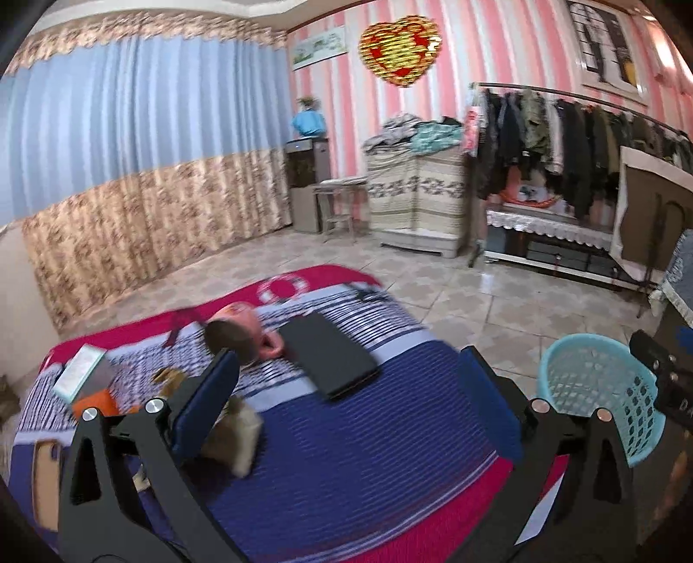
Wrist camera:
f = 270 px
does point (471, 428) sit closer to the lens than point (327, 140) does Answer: Yes.
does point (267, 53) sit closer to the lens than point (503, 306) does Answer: No.
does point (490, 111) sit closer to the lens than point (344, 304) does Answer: No.
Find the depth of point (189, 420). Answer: 0.06 m.
